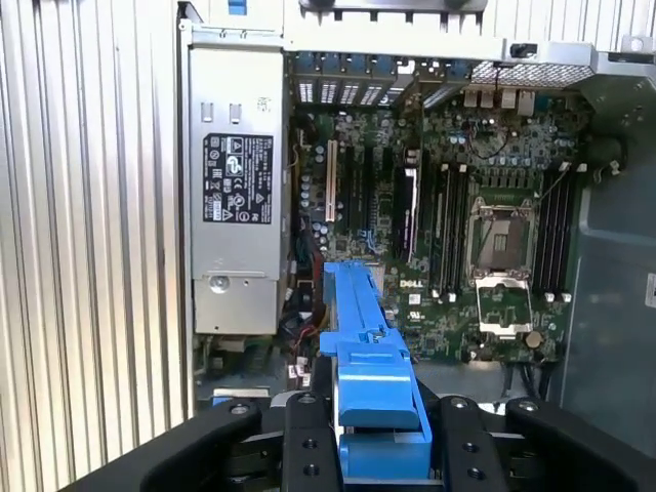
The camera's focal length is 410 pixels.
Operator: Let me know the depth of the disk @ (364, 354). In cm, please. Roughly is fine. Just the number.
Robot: 12
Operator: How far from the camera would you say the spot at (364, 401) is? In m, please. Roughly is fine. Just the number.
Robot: 0.10
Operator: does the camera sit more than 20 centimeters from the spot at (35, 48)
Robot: yes
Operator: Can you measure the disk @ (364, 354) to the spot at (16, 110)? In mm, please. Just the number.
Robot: 526
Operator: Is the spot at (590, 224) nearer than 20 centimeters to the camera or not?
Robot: no
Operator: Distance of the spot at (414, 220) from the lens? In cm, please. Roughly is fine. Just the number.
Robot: 39
